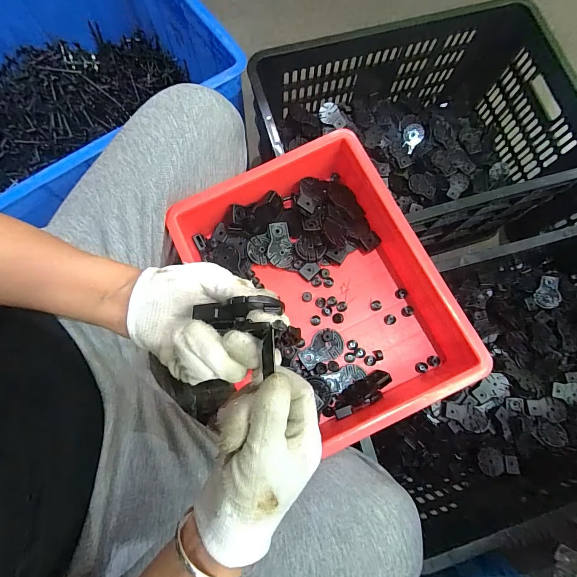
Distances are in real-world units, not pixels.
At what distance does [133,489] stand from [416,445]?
461 mm

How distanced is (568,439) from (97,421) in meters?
0.698

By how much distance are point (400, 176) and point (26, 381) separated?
27.50 inches

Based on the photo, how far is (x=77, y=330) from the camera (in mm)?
370

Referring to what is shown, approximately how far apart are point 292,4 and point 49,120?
790 millimetres

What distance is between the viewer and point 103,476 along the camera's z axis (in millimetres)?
335

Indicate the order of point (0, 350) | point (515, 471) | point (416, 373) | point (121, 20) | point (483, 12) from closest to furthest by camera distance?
point (0, 350), point (416, 373), point (515, 471), point (483, 12), point (121, 20)

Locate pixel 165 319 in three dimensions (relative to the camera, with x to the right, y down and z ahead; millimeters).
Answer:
(-92, 23, 251)

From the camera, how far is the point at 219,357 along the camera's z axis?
0.222 m

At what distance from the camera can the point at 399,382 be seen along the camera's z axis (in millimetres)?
442

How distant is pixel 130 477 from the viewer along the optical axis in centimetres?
36.0

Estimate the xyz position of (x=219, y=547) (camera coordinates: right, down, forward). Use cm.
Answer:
(-4.3, 15.9, 20.6)

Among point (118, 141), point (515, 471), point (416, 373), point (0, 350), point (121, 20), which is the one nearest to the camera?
point (0, 350)

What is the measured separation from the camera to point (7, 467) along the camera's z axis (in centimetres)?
27.2

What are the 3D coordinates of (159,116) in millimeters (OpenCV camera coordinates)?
(-147, -196, 383)

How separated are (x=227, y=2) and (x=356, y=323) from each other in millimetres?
1069

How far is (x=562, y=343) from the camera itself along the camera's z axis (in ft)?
2.016

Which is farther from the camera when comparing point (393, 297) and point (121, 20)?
point (121, 20)

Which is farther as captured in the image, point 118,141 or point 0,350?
point 118,141

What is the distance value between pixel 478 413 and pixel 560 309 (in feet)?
0.854

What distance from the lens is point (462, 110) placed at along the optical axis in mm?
761

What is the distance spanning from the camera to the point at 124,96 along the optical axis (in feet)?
2.011

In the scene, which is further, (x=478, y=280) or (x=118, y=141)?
(x=478, y=280)
